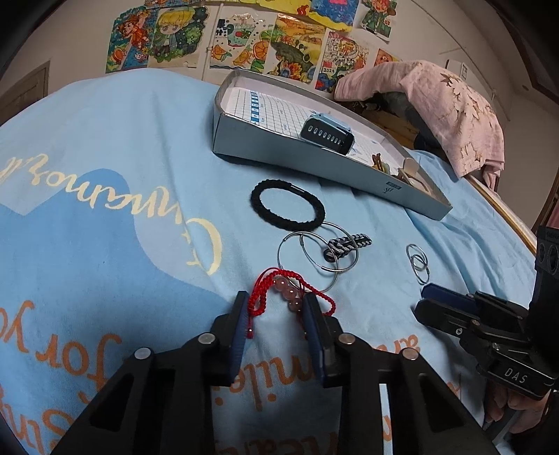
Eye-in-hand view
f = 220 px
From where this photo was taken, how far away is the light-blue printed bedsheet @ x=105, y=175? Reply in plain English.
Looking through the camera, the light-blue printed bedsheet @ x=105, y=175 is about 3.9 inches away.

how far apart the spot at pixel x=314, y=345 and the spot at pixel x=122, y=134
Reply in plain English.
The vector from the spot at pixel x=314, y=345 to the spot at pixel x=122, y=134 has a length of 7.2 inches.

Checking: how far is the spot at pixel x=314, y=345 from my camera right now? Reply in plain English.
The camera's distance to the spot at pixel x=314, y=345 comes out to 3.0 inches.

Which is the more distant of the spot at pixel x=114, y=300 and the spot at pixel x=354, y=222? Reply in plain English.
Of the spot at pixel x=114, y=300 and the spot at pixel x=354, y=222, the camera is farther from the spot at pixel x=354, y=222.

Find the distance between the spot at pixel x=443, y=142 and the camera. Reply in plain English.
Looking through the camera, the spot at pixel x=443, y=142 is about 15.7 inches away.

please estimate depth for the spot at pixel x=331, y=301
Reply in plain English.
The spot at pixel x=331, y=301 has a depth from the camera of 4.1 inches.

